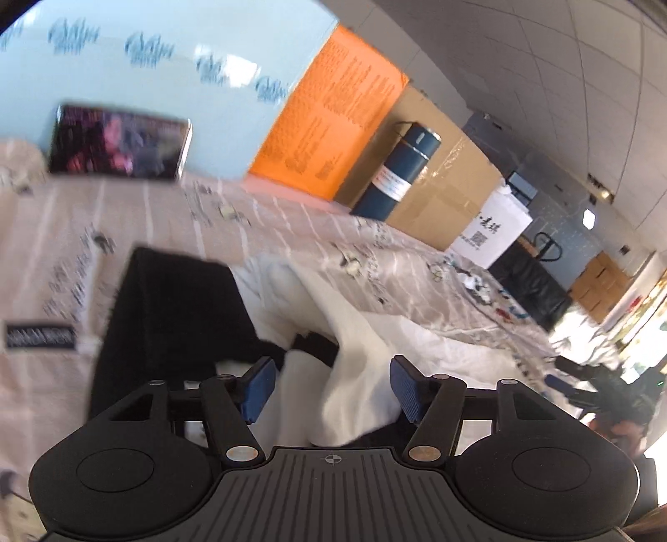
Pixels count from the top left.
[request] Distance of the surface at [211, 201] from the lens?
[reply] Roughly 0.321 meters
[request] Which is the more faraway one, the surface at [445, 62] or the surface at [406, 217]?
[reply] The surface at [445, 62]
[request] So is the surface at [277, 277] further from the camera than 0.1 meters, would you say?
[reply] Yes
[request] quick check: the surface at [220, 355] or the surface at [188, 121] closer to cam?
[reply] The surface at [220, 355]
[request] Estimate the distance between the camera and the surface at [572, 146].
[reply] Roughly 3.103 meters
